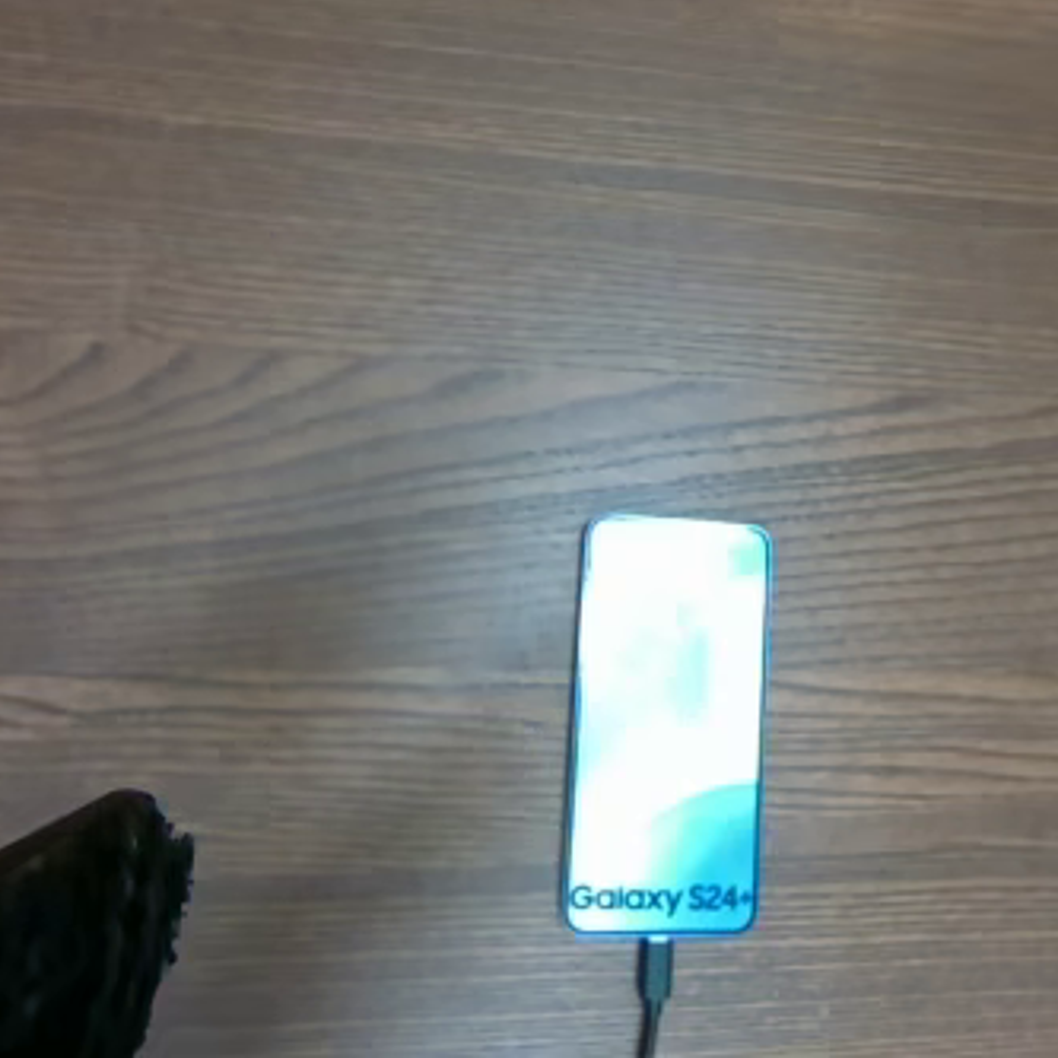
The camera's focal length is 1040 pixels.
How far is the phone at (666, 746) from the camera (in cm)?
39.8
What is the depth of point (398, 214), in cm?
41.5
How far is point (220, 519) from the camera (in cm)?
38.3
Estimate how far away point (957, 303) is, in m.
0.469
